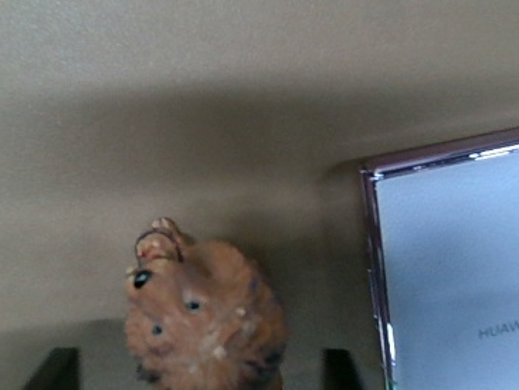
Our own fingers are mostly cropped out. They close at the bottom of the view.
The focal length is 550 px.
**you're the gripper. is the lion statue less than 0.1 metres from your fingertips? Yes or no?**
Yes

